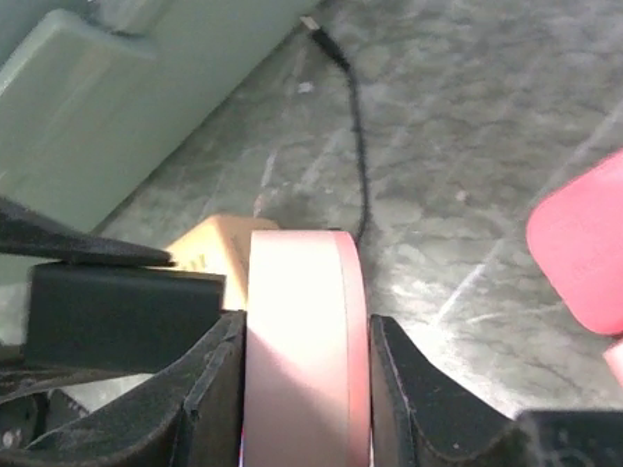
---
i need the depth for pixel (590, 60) 0.255 m
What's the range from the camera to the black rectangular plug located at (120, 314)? 0.154 m
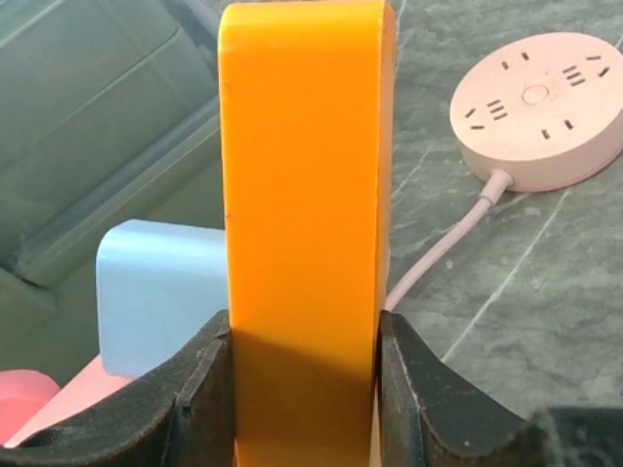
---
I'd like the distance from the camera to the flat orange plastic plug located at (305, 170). 0.112 m
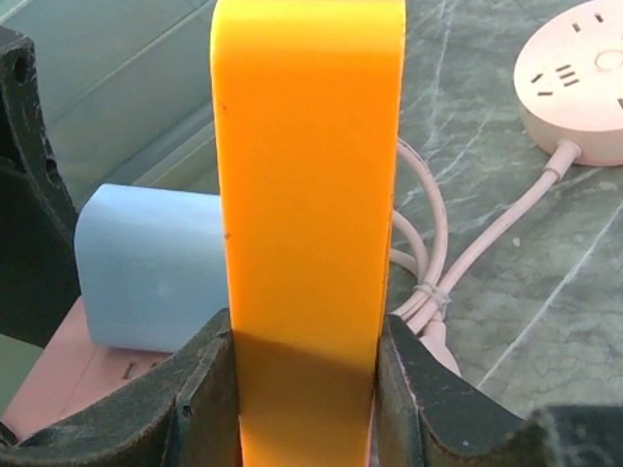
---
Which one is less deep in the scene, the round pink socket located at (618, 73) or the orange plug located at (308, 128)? The orange plug
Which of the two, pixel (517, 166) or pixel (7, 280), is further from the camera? Pixel (517, 166)
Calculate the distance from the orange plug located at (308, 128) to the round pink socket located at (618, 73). 0.270 m
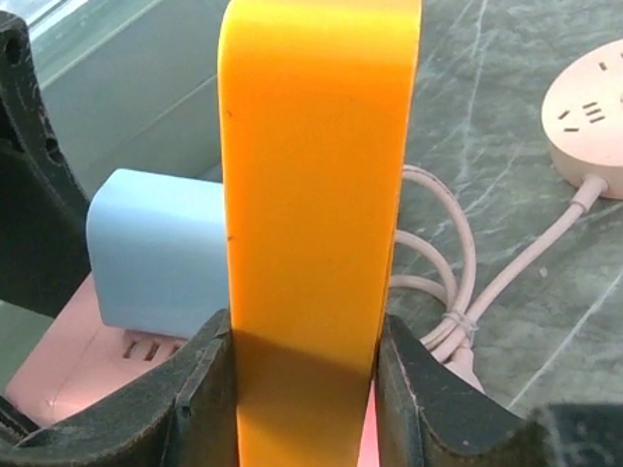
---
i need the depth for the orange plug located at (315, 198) 0.107 m
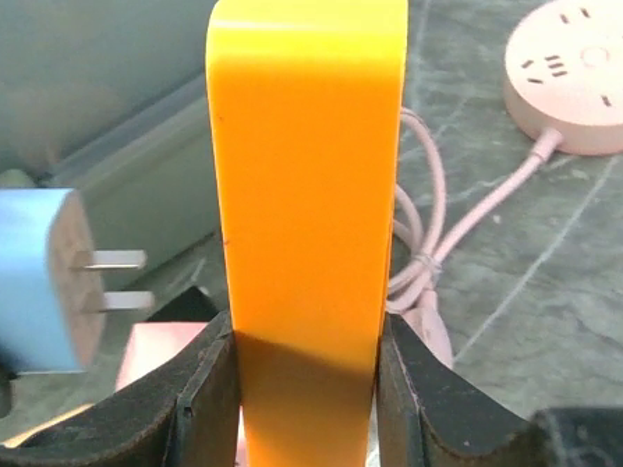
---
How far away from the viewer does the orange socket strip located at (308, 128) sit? 0.099 m
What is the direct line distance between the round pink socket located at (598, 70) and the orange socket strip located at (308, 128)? 0.297 m
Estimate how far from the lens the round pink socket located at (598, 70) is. 0.336 m
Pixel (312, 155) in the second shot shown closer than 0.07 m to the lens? No
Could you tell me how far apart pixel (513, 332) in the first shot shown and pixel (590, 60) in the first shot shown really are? 0.123 m
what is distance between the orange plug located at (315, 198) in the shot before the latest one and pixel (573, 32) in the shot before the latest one 0.385 m
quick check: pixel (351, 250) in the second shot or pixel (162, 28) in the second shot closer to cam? Pixel (351, 250) in the second shot
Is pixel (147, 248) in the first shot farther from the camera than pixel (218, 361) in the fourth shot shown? Yes
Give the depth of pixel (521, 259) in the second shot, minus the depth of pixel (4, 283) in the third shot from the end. 0.116 m
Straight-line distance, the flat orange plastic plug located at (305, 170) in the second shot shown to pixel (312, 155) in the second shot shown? 0.003 m
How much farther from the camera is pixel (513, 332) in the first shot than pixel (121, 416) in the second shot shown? 0.180 m
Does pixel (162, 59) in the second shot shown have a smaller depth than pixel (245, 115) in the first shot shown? Yes
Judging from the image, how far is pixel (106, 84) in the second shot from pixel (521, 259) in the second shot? 0.233 m
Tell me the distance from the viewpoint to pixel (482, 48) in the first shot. 0.282 m
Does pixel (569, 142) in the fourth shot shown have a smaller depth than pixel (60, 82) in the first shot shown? No
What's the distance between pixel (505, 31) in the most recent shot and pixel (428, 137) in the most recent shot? 0.115 m
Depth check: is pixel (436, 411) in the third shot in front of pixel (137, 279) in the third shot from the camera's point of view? Yes
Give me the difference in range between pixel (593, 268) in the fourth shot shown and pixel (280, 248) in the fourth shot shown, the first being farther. 0.193 m
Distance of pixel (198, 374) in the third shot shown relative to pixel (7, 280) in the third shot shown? 0.120 m
